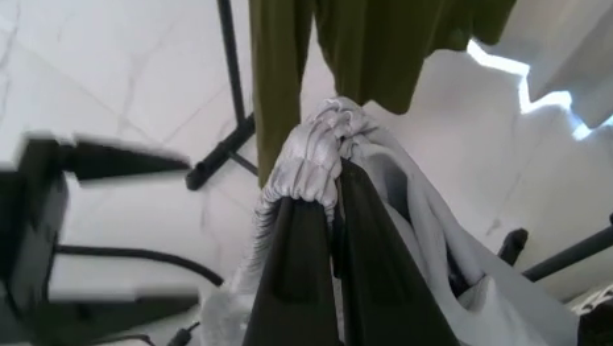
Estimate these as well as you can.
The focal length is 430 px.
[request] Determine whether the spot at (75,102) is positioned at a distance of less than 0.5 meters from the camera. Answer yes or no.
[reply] no
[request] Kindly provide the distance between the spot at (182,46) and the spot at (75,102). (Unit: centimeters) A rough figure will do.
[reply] roughly 35 centimeters
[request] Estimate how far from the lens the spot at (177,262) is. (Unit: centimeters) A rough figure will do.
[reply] Roughly 97 centimeters from the viewpoint.
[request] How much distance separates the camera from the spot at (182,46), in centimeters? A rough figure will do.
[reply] I'd estimate 129 centimeters.
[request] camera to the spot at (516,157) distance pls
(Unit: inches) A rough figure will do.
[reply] Depth: 46 inches.
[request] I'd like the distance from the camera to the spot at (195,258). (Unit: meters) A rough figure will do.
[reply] About 0.99 meters from the camera.
